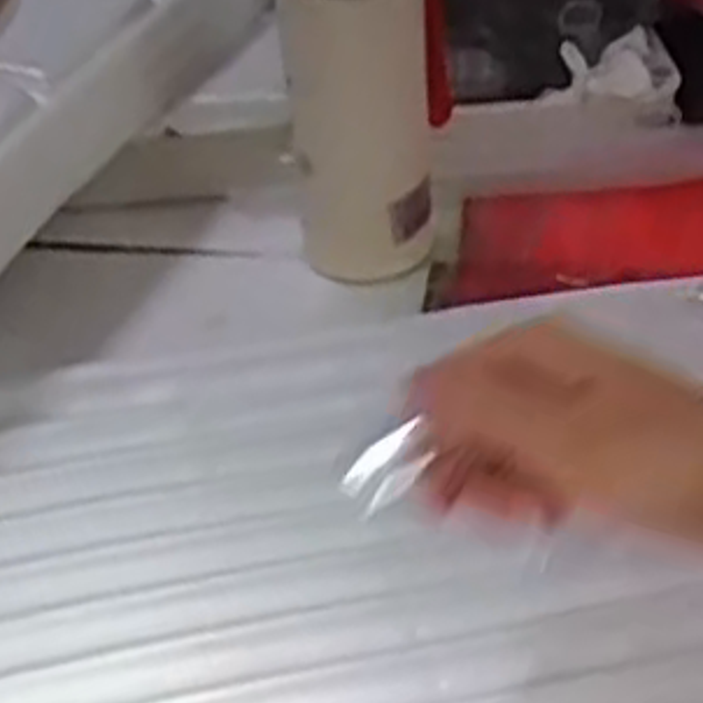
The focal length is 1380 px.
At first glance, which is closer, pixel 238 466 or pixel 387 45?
pixel 238 466

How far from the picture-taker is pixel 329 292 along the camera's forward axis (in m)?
0.676

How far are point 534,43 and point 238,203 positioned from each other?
0.591 ft

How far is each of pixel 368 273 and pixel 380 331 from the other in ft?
0.201

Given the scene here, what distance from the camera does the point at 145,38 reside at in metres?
0.679

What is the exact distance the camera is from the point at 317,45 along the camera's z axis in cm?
62.5

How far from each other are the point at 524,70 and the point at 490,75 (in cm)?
1.9

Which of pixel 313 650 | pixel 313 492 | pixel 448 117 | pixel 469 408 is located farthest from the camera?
pixel 448 117

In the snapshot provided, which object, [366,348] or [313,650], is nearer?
[313,650]

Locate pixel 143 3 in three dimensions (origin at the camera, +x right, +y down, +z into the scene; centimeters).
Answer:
(-10.0, -16.8, 68.6)

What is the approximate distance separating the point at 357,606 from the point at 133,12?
1.093 feet

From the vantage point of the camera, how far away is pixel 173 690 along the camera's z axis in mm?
481

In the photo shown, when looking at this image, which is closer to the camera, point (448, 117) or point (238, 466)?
point (238, 466)

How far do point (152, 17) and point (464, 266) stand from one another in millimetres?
195

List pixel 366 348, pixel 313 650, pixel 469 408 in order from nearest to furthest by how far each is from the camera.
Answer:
pixel 469 408, pixel 313 650, pixel 366 348

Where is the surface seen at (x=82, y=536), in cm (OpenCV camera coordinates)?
(-10.6, 7.3, 54.6)

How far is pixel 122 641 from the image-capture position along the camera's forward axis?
50.1 centimetres

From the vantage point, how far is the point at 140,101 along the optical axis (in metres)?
0.699

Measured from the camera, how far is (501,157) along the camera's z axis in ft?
2.364

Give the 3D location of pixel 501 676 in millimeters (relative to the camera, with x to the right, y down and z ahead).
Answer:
(52, 113, 470)

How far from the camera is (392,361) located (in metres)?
0.608

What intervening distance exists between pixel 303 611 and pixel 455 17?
1.209 ft

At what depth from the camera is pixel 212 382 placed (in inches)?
24.59
